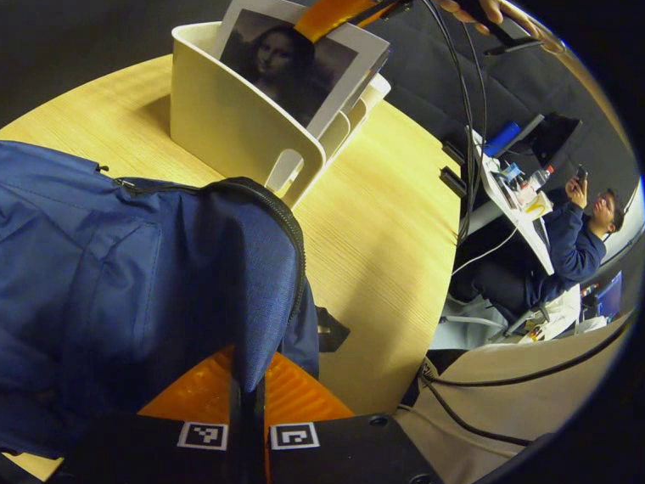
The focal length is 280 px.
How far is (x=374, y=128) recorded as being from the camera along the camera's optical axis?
1.855 ft

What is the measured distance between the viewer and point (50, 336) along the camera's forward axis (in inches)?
5.17

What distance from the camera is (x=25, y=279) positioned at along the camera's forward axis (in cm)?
12.9

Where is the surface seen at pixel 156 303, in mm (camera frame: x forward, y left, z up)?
(202, 144, -64)

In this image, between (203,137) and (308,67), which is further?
(203,137)

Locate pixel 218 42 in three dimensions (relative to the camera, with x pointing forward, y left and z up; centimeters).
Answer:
(20.3, 8.8, 24.8)

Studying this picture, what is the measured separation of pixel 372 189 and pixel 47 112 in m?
0.58

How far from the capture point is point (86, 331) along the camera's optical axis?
0.15 meters

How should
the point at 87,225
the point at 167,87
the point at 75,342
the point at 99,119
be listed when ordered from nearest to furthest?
the point at 75,342, the point at 87,225, the point at 99,119, the point at 167,87

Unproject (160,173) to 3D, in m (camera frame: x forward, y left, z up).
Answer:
(0.284, 0.196, 0.100)

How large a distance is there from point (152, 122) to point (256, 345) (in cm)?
38.5

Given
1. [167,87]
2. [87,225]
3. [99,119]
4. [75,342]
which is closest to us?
[75,342]

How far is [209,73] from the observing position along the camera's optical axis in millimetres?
206

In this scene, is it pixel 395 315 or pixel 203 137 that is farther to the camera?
pixel 395 315

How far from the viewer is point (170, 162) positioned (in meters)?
0.30

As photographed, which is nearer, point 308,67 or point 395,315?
point 308,67

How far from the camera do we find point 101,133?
10.16 inches

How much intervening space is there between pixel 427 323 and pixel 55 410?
49.3cm

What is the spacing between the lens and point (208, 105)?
0.24m

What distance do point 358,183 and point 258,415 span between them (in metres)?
0.42

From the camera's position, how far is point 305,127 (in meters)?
0.26

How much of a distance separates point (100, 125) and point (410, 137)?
0.67 metres

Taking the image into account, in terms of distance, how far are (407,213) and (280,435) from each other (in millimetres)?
466
